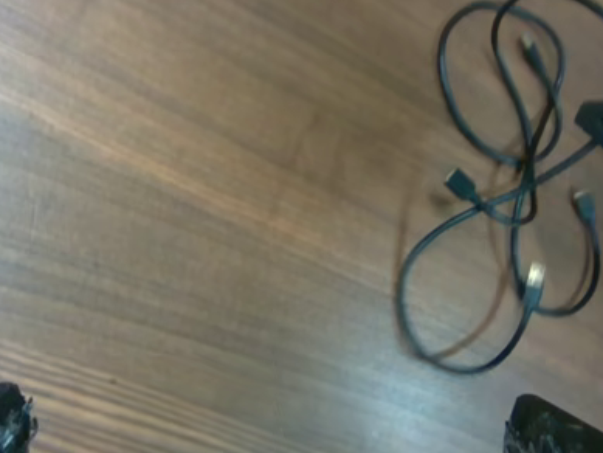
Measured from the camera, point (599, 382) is 497 millimetres away.
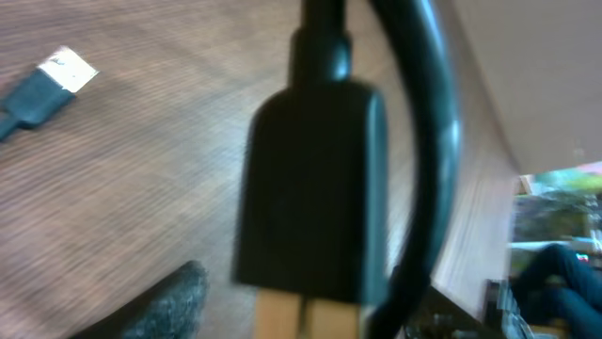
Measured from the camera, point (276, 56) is 236 millimetres away.
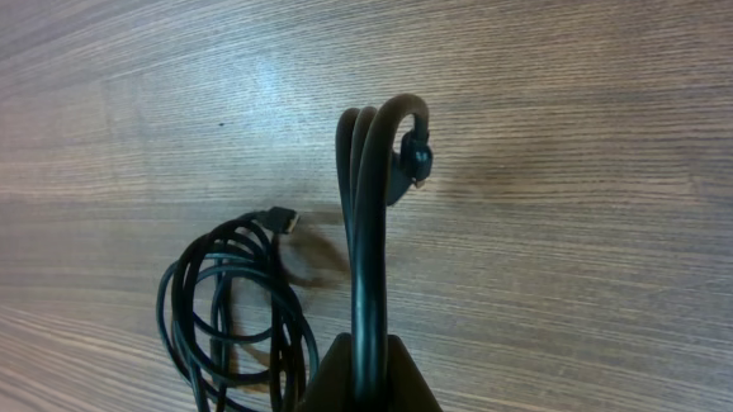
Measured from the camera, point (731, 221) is 186 millimetres away.
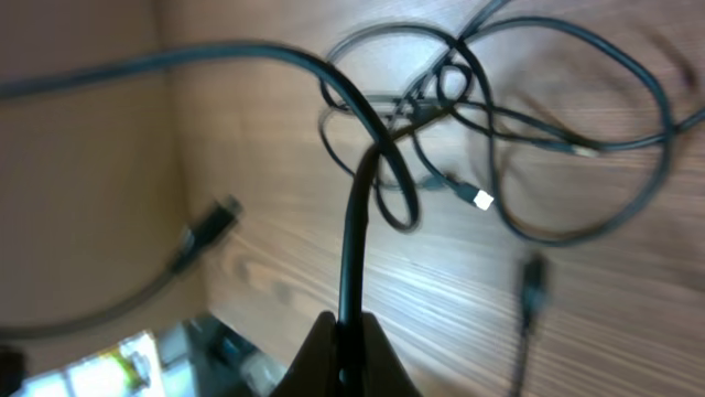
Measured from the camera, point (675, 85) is 219 millimetres away.
